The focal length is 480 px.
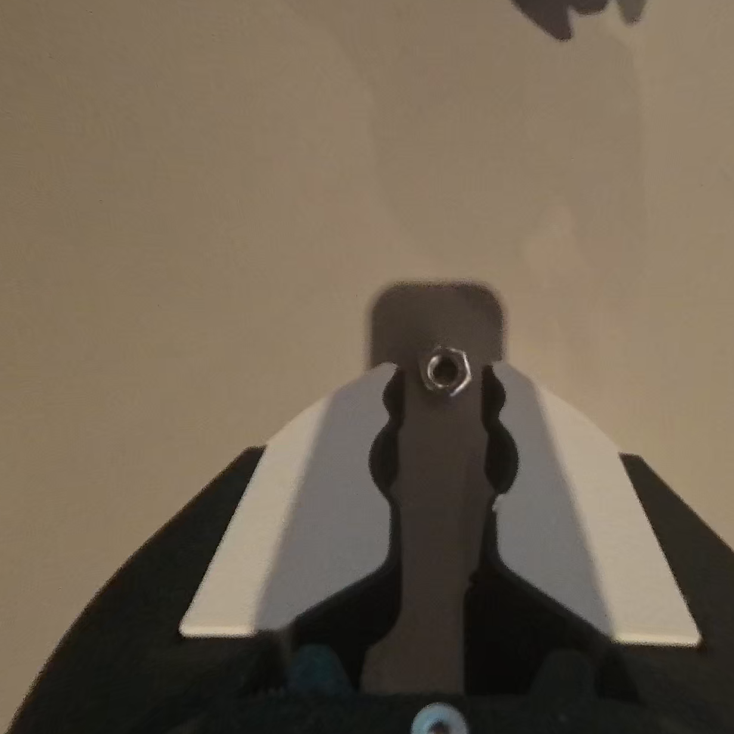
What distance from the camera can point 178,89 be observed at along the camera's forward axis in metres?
0.21

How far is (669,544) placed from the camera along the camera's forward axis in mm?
67

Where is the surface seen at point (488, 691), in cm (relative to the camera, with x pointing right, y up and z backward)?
(4.1, -10.7, -14.5)

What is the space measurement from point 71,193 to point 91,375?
7.3cm

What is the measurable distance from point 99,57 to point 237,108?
0.06m

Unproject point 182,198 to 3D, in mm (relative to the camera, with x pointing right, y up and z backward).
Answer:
(-67, 62, -204)

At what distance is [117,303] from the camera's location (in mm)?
200

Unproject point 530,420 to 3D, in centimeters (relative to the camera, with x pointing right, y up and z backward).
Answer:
(3.6, -1.2, -9.8)

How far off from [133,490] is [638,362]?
0.18 metres

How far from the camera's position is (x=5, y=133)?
225 mm

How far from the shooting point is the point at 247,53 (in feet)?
0.69

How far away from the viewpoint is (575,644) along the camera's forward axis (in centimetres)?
5.7

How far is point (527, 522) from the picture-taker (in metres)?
0.07

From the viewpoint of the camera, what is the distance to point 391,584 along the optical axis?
7.1 cm

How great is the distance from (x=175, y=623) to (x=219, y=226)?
6.31 inches

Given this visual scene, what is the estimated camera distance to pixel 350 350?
0.584 ft
